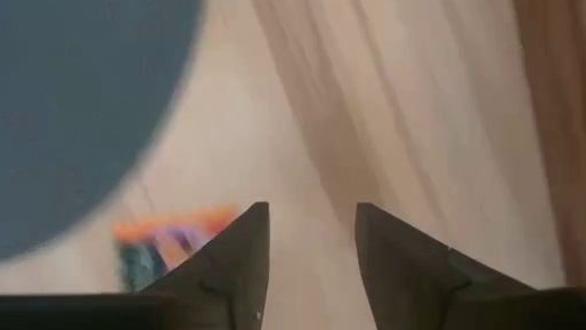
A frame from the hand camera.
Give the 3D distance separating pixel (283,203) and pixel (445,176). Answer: 8.7 centimetres
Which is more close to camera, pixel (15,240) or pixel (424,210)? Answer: pixel (424,210)
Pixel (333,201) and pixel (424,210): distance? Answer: 4.8 centimetres
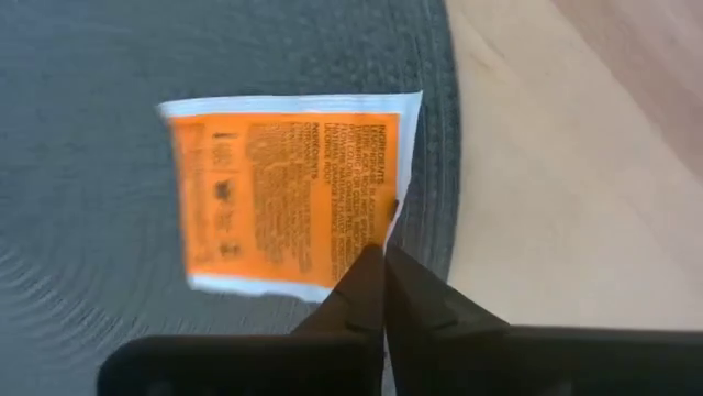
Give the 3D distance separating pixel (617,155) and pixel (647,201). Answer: 1.7 centimetres
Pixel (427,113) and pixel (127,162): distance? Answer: 10.0 centimetres
